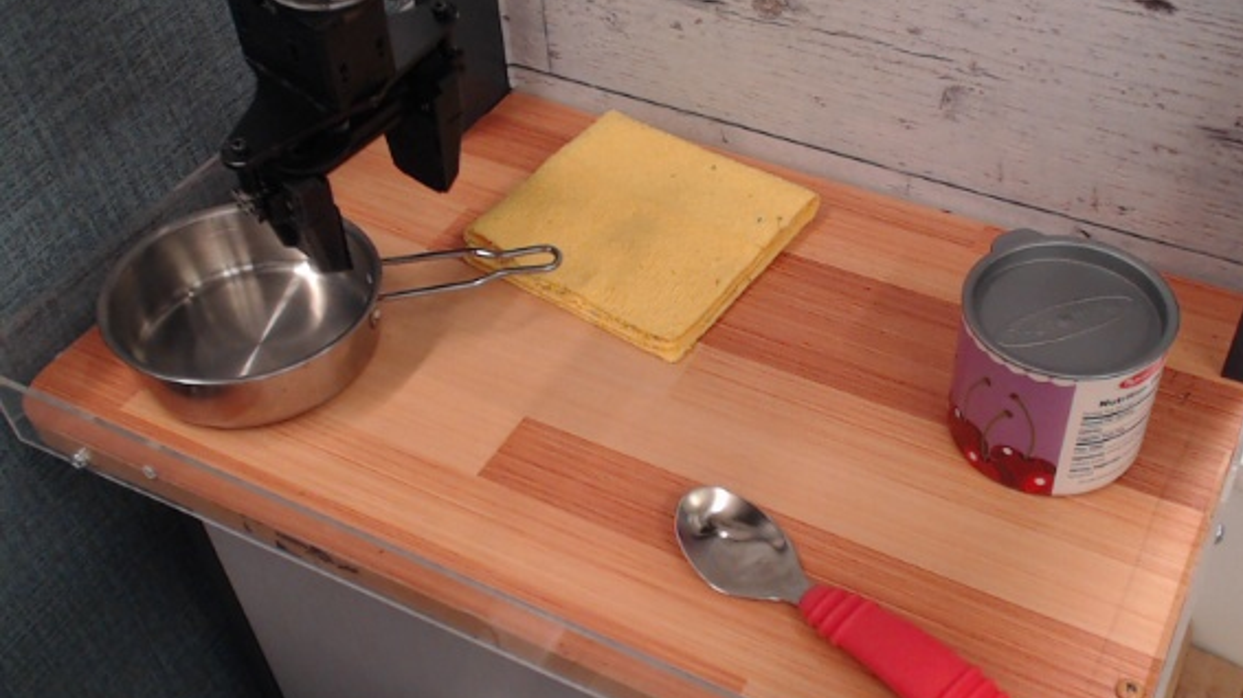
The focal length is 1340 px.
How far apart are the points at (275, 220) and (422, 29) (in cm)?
8.5
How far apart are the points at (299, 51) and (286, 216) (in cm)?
5.7
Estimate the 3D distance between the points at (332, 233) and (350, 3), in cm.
9.0
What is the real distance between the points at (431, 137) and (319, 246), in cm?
6.1
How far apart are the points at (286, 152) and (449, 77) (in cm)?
6.7
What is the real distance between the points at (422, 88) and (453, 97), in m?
0.012
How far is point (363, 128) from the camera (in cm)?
46.3
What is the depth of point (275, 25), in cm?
42.5
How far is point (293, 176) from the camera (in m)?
0.439
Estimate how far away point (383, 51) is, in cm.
44.0
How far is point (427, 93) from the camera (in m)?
0.472
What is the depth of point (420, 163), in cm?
50.7
